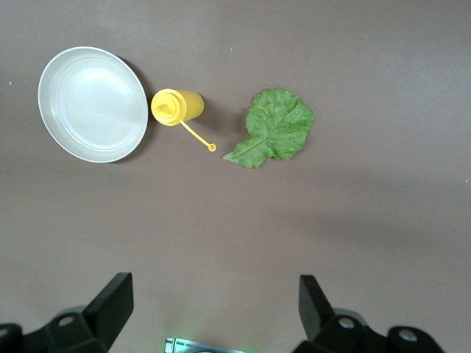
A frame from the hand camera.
Q1. To move the beige plate at x=92, y=103 to the centre of the picture, should it be slid right or left?
A1. right

Q2. Moving the center of a region of interest from the green lettuce leaf at x=274, y=126 over to the yellow squeeze bottle at x=175, y=107, is the horizontal move to the right or left?
A2. left

Q3. If this photo were flipped top-to-bottom, which side of the yellow squeeze bottle at x=175, y=107 would the green lettuce leaf at x=274, y=126 be on: right or left?
A3. right

Q4. If I flick the beige plate at x=92, y=103 sideways toward whichever left-or-right border of the image is farthest, does it go left or right?
A4. right

